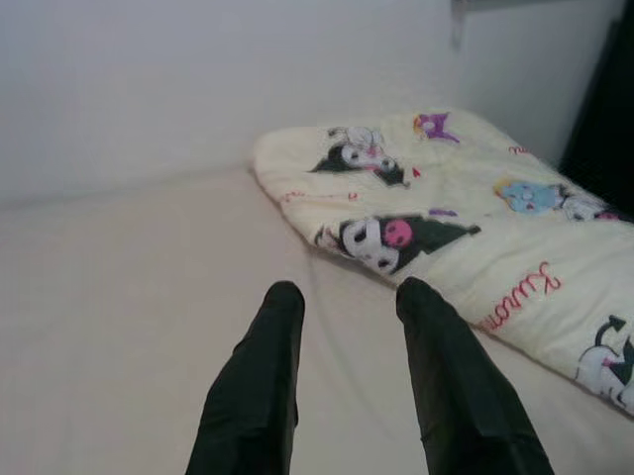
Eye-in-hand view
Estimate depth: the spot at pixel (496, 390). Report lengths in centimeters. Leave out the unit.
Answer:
6.7
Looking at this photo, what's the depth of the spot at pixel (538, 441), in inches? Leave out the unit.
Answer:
2.4
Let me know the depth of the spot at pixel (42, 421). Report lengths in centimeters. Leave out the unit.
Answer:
48.9
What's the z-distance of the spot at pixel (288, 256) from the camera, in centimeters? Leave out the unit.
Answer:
70.6
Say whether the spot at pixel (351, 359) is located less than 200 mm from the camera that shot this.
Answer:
no
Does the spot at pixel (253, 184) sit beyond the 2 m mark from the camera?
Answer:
no
